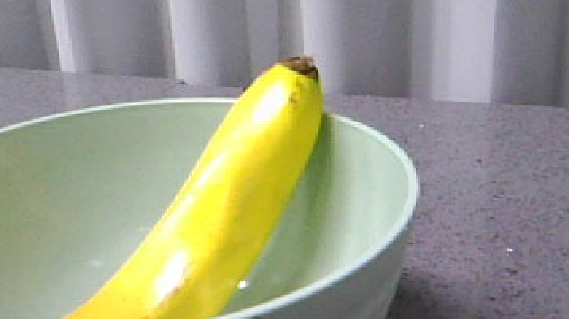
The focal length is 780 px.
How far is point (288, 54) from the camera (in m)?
0.735
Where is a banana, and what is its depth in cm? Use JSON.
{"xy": [202, 248], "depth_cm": 30.9}
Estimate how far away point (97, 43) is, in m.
0.798
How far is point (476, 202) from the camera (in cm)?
47.6
